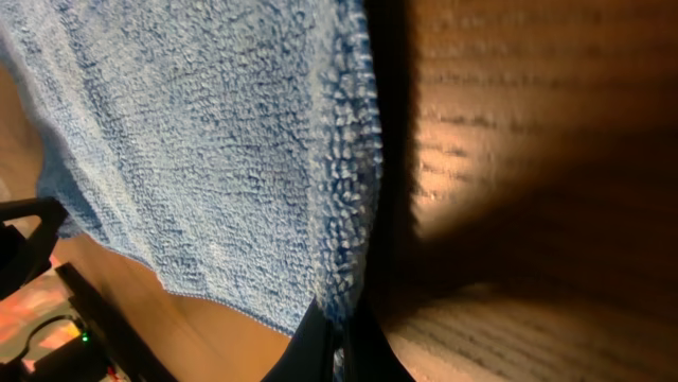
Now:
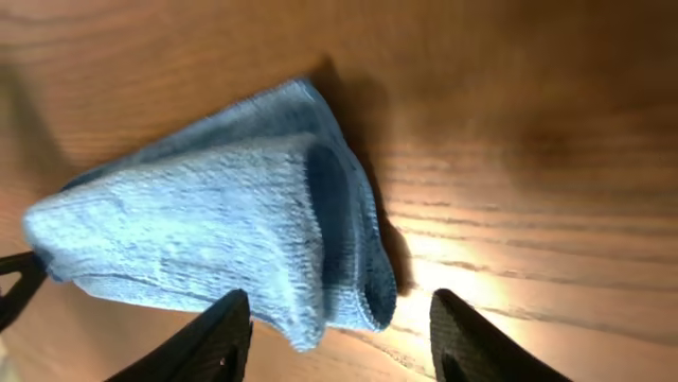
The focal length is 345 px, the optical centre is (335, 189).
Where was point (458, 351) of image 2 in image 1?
on the gripper
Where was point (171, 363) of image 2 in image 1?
on the gripper
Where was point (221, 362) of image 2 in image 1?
on the gripper
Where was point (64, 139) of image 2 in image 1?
out of view
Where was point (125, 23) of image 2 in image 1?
out of view
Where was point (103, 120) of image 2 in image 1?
out of view
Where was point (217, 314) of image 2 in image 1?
on the gripper
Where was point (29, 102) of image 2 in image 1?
out of view
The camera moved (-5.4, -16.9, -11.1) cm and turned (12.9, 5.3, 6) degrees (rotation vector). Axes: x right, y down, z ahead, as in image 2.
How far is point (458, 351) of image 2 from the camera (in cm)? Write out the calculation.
Same point in image 1: it moves with the camera, so can't triangulate
Depth by eye ≈ 7.4 cm
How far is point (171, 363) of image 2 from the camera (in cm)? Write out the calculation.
Same point in image 1: it moves with the camera, so can't triangulate
Depth by eye ≈ 5.6 cm
